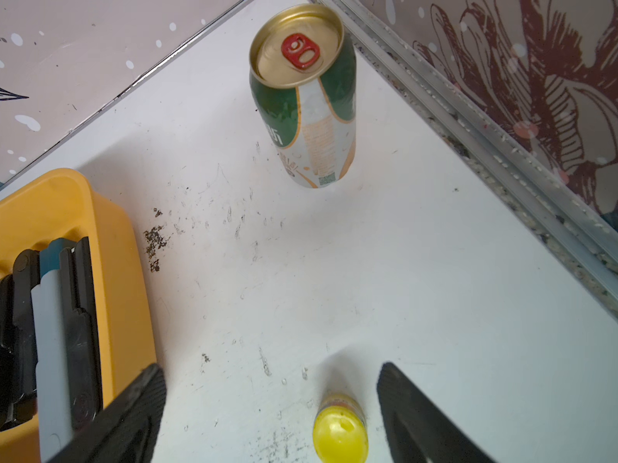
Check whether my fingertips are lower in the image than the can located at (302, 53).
Yes.
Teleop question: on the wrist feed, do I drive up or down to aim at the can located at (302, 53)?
Up.
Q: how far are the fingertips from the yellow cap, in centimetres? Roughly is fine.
10 cm.
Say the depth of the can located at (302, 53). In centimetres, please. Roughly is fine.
14 cm.
